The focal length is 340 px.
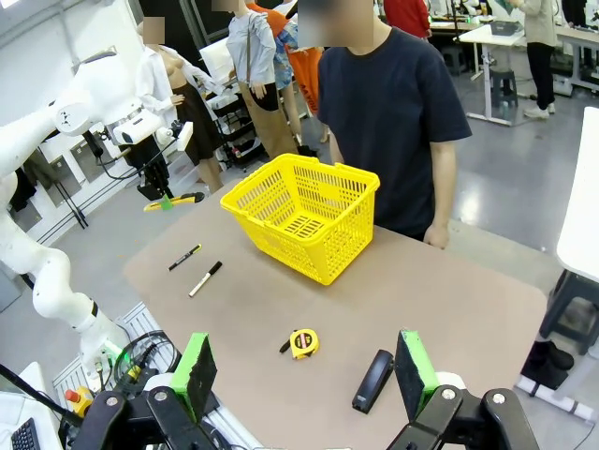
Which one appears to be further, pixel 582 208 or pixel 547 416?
pixel 547 416

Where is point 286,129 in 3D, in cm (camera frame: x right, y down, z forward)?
(-9.3, -75.6, 240.5)

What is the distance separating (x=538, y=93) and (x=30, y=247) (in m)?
3.95

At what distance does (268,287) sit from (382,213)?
42.6cm

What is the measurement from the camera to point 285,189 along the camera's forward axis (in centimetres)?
99.9

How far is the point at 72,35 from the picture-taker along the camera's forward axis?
294.5cm

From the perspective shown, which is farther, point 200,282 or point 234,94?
point 234,94

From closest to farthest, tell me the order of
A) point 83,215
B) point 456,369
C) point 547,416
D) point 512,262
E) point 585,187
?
1. point 456,369
2. point 585,187
3. point 547,416
4. point 512,262
5. point 83,215

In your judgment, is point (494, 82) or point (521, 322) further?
point (494, 82)

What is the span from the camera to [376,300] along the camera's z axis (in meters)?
0.74

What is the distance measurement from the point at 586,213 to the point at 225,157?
10.899 ft

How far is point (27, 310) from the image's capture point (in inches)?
105.91

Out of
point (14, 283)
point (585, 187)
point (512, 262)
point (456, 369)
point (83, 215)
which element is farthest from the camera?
point (83, 215)

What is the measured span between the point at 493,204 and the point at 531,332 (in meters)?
1.85

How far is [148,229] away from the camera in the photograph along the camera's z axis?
3.09 metres

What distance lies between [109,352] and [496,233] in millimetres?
2158

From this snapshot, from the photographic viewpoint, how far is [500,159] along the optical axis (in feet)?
8.07

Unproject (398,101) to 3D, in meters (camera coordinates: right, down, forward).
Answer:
(0.248, -0.330, 0.785)

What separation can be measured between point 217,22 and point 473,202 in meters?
3.47

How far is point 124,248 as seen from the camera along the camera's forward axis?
2945mm

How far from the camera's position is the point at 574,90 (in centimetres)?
309.3

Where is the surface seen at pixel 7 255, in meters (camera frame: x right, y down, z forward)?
(-0.801, 0.060, 0.682)

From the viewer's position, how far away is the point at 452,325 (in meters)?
0.63
